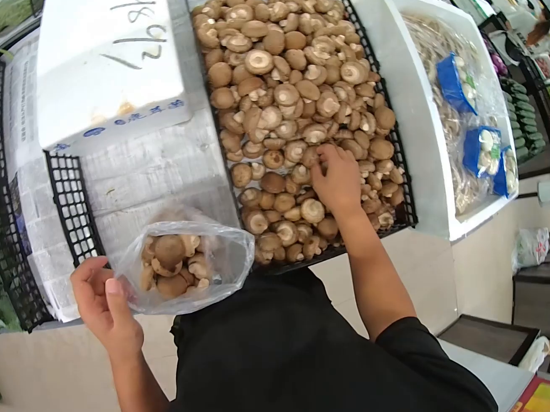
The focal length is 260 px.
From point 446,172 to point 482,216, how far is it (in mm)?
210

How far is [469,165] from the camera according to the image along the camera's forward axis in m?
0.486

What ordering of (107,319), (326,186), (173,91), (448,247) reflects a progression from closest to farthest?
(107,319) < (173,91) < (326,186) < (448,247)

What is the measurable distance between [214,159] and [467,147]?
0.589 metres

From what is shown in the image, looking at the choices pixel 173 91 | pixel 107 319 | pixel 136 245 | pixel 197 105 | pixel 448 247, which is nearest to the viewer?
pixel 107 319

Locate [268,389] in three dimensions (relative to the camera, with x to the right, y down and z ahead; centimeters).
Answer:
(-0.4, 17.1, 19.8)

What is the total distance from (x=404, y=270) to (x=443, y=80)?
1.368 meters

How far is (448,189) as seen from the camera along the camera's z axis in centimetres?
44.9

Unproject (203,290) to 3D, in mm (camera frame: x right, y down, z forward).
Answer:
(-96, 114, 330)

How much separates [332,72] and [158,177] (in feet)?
1.385

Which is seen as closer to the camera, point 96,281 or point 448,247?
point 96,281

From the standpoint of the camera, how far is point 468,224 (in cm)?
47.6

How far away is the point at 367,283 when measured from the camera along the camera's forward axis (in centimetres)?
38.2

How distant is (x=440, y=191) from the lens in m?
0.467

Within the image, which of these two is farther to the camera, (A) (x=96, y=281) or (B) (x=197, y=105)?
(B) (x=197, y=105)

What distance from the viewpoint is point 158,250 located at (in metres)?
0.348

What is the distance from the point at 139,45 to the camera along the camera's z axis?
309 millimetres

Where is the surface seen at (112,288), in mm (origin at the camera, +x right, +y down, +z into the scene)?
(-161, 83, 212)

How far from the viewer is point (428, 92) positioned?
0.423 metres

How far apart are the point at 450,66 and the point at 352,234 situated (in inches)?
18.63

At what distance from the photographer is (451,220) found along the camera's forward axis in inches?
18.01

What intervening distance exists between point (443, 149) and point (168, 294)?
0.581 metres

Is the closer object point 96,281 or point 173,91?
point 96,281
